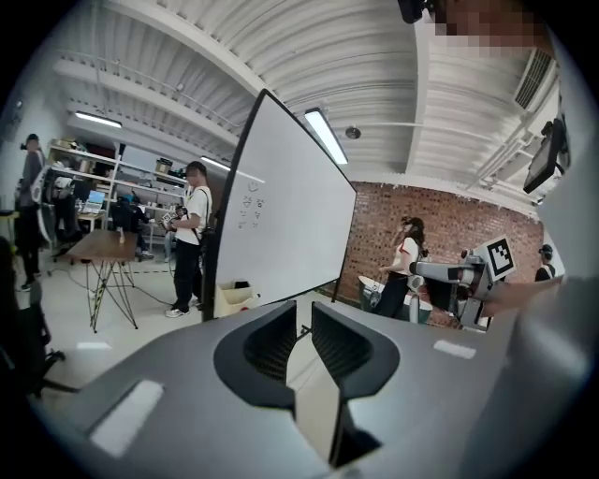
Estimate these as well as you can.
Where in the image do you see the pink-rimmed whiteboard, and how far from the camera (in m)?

This photo doesn't show any pink-rimmed whiteboard.

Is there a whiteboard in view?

yes

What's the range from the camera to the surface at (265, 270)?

0.6 m

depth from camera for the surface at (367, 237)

2.5 m

